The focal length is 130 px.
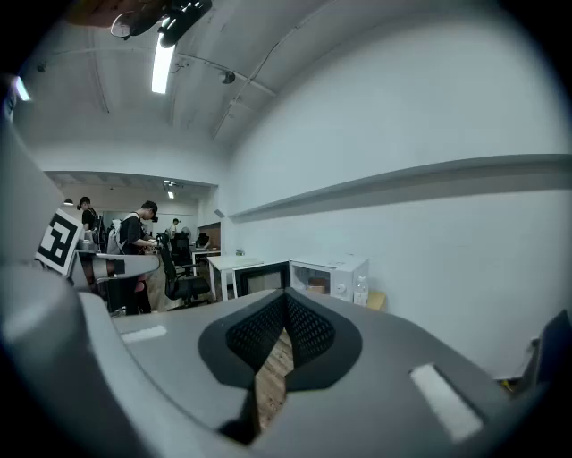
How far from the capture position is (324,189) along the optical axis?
3.209ft

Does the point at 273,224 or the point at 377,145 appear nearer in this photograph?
the point at 377,145

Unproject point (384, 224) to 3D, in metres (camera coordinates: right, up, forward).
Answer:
(0.640, 0.009, 0.762)

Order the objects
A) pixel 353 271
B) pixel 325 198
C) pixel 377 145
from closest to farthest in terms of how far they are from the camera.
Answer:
1. pixel 353 271
2. pixel 377 145
3. pixel 325 198

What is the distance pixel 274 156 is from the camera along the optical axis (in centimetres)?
140.2

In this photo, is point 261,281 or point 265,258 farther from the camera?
point 265,258

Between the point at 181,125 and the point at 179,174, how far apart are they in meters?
1.141

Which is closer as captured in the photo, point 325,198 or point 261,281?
point 261,281

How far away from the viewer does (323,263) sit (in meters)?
0.713

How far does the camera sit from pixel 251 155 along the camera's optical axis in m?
1.852

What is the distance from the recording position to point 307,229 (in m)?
1.266

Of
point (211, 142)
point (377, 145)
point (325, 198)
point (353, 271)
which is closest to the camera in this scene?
point (353, 271)

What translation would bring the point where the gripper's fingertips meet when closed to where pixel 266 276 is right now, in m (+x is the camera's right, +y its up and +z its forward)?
(-0.108, -0.255, 0.669)

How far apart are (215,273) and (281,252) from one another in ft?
3.565

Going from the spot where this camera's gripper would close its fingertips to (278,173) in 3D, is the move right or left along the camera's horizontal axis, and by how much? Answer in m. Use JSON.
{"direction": "left", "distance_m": 0.072}

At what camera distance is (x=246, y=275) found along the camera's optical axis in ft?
2.308

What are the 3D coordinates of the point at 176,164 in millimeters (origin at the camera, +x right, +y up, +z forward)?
(-2051, 1151, 1992)

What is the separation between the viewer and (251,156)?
6.074ft

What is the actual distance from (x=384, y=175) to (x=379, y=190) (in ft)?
0.457

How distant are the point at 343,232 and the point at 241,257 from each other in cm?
165.9

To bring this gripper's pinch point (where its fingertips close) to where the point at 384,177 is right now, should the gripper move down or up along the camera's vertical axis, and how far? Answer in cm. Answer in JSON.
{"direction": "up", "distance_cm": 34.4}

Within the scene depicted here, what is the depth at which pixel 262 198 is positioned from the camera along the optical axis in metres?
1.576

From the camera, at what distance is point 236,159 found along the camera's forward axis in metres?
2.328

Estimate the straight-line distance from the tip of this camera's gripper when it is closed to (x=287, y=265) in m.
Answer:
0.768

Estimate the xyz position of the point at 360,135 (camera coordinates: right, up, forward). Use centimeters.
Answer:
(48.2, 58.2, 71.3)

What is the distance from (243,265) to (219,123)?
8.290ft

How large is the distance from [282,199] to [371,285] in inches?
41.22
